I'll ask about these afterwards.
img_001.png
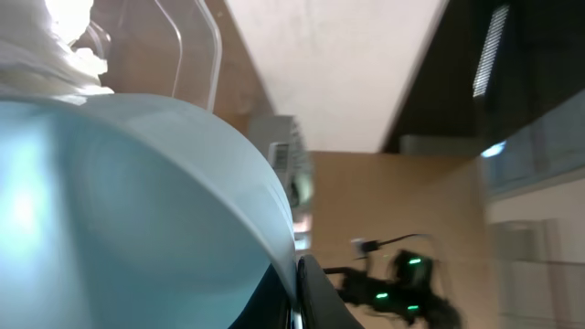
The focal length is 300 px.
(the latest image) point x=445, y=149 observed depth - 46.3 inches
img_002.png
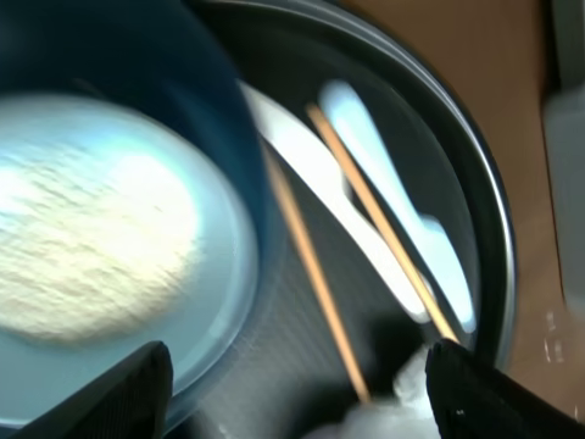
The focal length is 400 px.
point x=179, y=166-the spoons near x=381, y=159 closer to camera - point x=179, y=166
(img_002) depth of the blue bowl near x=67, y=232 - 6.6 inches
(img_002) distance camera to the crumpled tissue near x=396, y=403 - 9.7 inches
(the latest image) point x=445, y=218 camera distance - 9.7 inches
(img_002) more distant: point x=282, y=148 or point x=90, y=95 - point x=282, y=148
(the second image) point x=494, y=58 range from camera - 9.6 inches
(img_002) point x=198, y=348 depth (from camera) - 6.9 inches
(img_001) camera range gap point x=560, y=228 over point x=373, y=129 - 37.1 inches
